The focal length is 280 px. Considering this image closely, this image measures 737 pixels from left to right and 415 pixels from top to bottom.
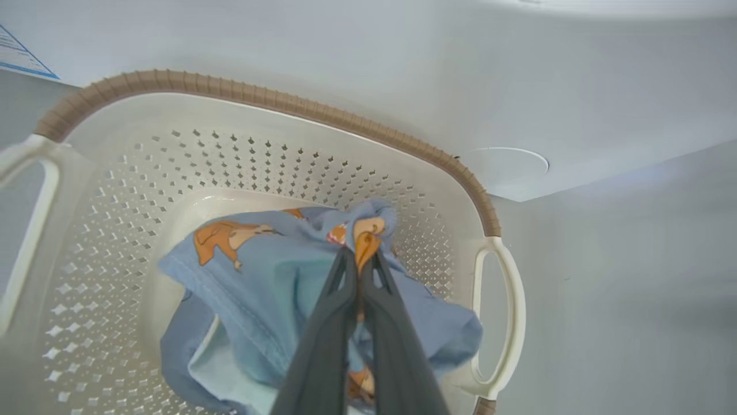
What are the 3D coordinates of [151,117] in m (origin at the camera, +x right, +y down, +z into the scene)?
(-0.124, -0.049, 0.161)

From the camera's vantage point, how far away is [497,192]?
362mm

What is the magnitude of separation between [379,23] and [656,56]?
139 millimetres

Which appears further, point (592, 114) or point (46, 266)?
point (592, 114)

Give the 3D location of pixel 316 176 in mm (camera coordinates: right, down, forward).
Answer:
(-45, -22, 253)

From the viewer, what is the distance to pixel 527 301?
372mm

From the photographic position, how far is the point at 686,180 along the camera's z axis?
0.600 meters

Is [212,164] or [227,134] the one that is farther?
[212,164]

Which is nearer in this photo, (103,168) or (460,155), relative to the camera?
(103,168)

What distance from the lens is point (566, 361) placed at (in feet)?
1.226

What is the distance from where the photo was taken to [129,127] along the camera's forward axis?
157 mm

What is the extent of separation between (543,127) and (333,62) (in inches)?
6.21

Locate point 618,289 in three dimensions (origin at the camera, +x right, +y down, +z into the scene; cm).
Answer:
(40.0, 13.9, 44.0)

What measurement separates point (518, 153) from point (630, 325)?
0.410 meters

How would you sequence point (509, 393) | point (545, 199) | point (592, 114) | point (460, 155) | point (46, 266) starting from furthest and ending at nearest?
point (545, 199)
point (509, 393)
point (460, 155)
point (592, 114)
point (46, 266)

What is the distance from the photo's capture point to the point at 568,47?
13.8cm

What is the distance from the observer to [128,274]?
20.7 cm

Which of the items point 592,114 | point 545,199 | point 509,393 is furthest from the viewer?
point 545,199

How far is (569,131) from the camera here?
8.21 inches

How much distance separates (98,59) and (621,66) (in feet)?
1.015

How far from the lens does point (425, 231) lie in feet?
0.848

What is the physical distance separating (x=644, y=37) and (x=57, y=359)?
1.127 feet

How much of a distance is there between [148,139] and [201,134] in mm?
31
